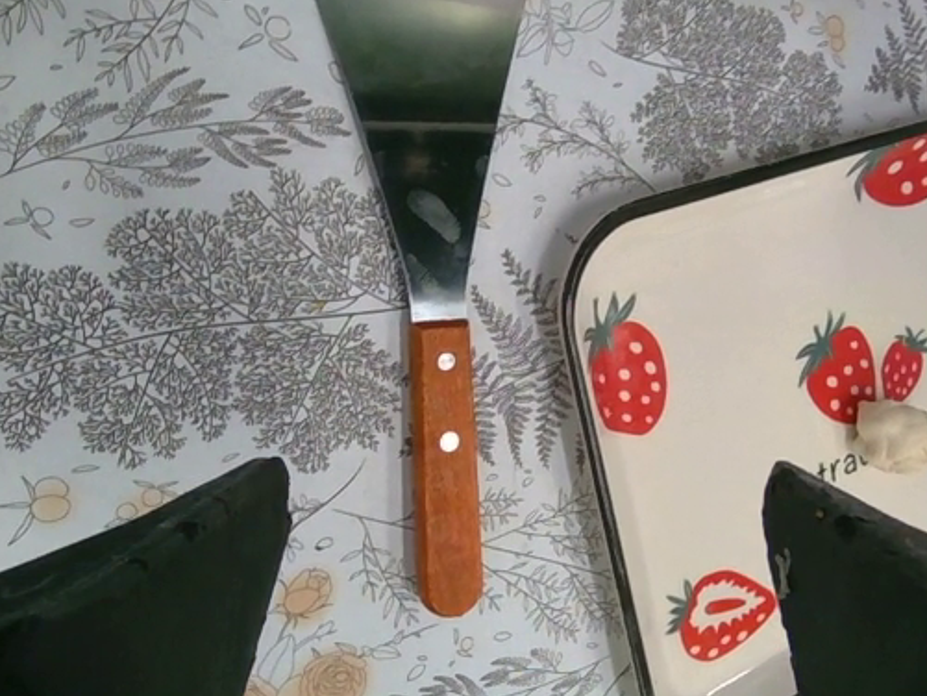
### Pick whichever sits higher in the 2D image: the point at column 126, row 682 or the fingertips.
the fingertips

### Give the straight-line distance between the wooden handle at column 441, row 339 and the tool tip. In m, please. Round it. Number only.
0.15

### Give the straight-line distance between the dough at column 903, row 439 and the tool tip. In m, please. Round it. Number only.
0.31

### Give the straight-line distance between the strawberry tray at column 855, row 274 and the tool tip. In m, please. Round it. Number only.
0.31

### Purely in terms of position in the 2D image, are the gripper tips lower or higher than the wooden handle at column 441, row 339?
lower

